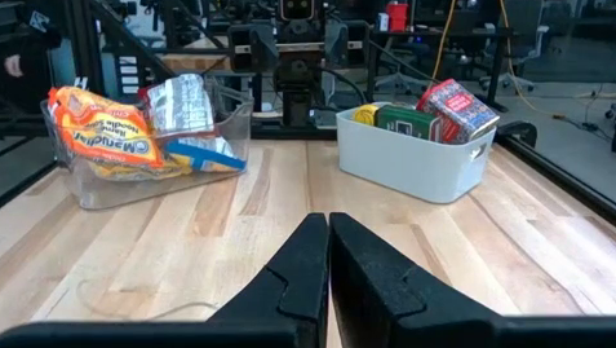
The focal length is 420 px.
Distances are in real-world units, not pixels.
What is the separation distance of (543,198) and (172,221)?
1.554ft

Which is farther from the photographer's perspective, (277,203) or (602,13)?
(602,13)

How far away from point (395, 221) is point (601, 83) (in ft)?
18.871

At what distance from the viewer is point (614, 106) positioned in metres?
3.951

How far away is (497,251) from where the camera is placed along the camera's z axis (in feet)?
1.471

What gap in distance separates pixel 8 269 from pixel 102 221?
0.106m

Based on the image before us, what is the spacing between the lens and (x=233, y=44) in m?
0.565

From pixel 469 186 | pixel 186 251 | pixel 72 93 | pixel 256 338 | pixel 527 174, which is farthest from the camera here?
pixel 527 174

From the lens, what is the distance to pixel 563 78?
4.985m

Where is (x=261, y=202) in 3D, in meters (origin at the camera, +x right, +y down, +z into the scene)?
(-0.059, 0.036, 0.534)

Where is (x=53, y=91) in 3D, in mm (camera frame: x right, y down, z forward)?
(-324, -105, 521)

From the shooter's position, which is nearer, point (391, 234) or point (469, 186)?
point (391, 234)

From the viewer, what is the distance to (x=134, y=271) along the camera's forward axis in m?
0.397

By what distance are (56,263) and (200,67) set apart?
1.470 metres

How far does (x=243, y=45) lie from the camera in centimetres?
56.9

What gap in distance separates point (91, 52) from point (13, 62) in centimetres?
21.5

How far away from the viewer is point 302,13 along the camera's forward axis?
0.565 metres

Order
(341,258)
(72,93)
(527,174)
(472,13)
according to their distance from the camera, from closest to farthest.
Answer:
(341,258) < (72,93) < (527,174) < (472,13)

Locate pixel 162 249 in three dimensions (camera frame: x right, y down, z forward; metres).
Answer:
(-0.151, 0.077, 0.432)

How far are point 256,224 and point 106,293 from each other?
173 mm

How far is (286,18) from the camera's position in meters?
0.568

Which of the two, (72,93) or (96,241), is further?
(72,93)

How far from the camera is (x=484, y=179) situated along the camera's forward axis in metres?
0.616
